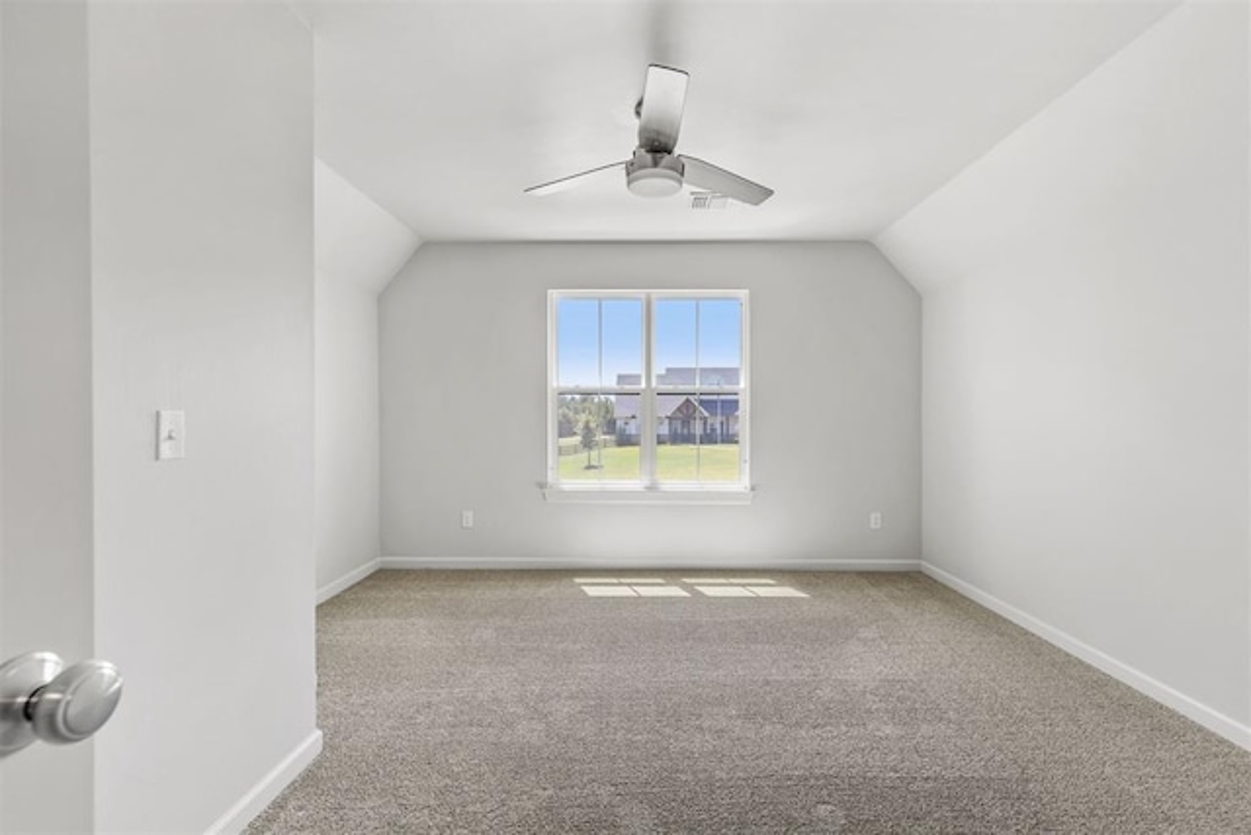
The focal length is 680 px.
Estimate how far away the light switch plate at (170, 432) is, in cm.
166.8
